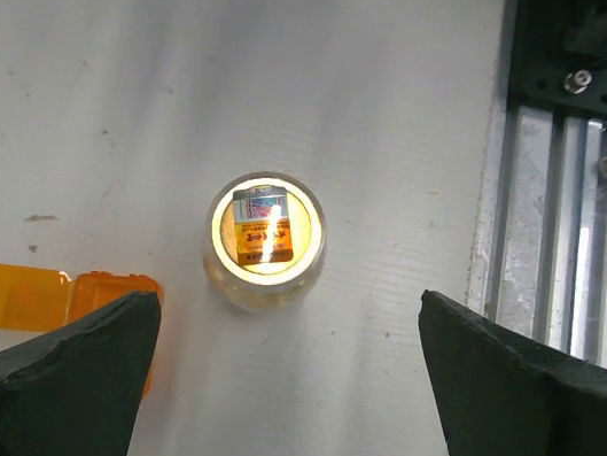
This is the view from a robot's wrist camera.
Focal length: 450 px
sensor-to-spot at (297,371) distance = 0.23 m
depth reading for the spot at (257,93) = 0.26 m
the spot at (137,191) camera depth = 0.24 m
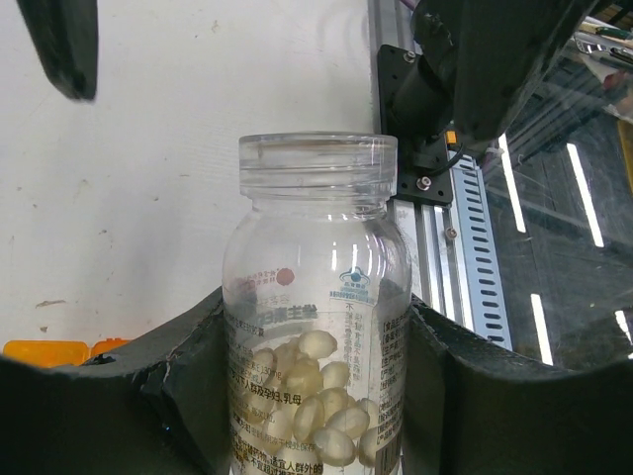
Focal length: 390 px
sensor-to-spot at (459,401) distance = 0.07 m
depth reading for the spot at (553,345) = 0.36 m
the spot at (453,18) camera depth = 0.29 m
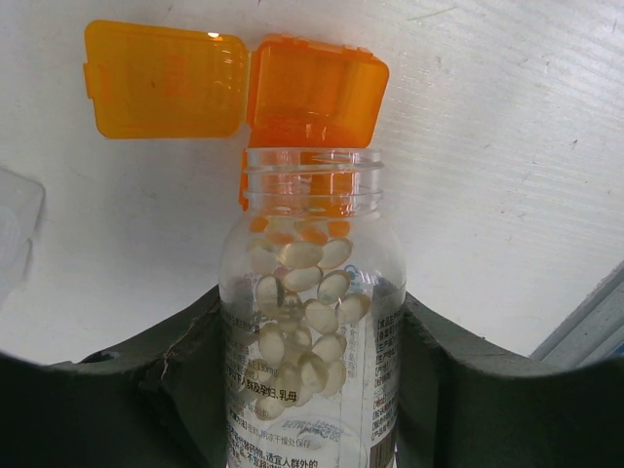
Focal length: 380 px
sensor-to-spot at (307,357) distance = 0.09 m
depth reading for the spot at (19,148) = 0.14 m
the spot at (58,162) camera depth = 0.14 m
